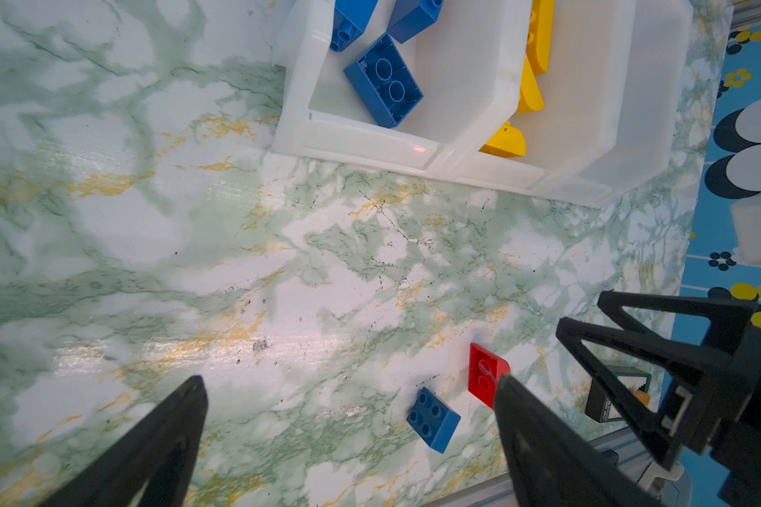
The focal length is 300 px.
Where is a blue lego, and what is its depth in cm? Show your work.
Position in the image: (379, 75)
Endpoints: (365, 52), (406, 115)
Size in pixels = √((406 - 365)² + (115 - 52)²) = 75 px
True size ≈ 5.0 cm
Distance = focal length × true size / size in pixels = 300 × 5.0 / 75 = 20.0 cm
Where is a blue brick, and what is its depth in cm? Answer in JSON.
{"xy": [418, 2], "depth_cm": 19.1}
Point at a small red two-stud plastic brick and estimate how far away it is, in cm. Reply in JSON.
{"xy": [487, 367], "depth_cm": 28.6}
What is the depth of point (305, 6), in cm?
12.9
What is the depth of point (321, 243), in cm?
21.9
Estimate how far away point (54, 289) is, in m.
0.154
